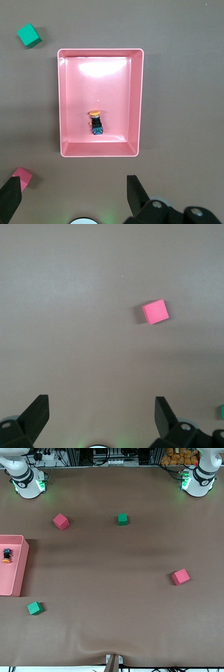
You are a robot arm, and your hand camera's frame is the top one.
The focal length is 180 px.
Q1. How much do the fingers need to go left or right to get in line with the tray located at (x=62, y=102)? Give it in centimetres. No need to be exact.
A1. Left by 6 cm

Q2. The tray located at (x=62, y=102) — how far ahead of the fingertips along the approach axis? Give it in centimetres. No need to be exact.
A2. Around 42 cm

